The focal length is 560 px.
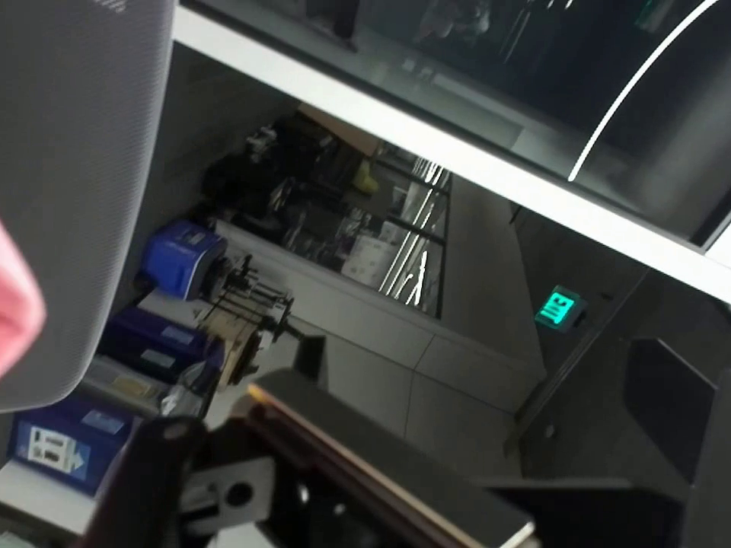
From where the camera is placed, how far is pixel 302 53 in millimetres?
2137

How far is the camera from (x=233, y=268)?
16.461 ft

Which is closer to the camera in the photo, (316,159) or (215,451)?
(215,451)

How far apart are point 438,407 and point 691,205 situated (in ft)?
11.560

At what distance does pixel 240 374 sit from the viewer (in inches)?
179.51

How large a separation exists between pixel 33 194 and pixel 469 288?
5299mm

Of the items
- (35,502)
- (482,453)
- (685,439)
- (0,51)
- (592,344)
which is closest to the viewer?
(685,439)

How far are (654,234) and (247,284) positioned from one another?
3.745 metres

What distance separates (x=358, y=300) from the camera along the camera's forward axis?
17.118 feet

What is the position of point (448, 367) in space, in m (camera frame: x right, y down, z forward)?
(0.777, 0.885, 5.229)

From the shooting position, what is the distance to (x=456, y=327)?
5.107 m

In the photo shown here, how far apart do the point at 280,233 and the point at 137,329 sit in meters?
1.783

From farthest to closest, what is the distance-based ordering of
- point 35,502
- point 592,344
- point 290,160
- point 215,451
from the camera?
point 290,160, point 592,344, point 35,502, point 215,451

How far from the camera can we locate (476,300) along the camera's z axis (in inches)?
215.79

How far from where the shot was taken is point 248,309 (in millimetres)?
4821

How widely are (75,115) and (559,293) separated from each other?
4.349 m

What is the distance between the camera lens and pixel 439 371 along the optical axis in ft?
17.290

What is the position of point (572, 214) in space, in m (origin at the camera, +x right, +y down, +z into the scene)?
(0.724, -0.209, 1.938)

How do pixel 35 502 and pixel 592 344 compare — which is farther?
pixel 592 344

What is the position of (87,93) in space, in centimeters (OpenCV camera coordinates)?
(-20.3, -13.2, 41.3)

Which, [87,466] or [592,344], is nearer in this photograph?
[87,466]

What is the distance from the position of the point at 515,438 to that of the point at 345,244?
2.472m

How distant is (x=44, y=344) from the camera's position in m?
0.501
